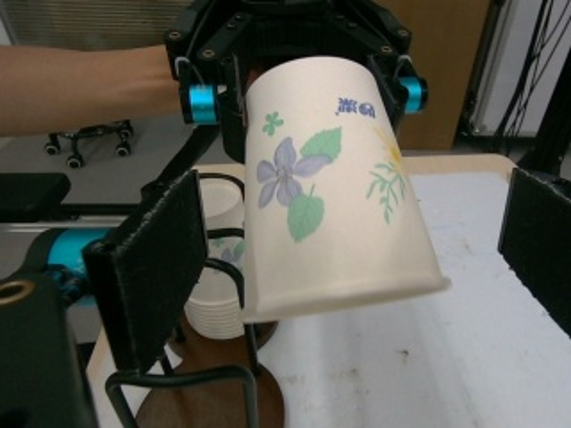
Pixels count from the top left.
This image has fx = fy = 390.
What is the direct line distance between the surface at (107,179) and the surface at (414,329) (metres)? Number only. 1.930
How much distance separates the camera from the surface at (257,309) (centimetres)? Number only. 10.3
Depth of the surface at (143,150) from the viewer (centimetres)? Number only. 223.0
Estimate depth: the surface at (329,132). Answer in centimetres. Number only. 11.2
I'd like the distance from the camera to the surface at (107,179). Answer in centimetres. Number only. 198.4
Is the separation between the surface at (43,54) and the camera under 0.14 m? nope
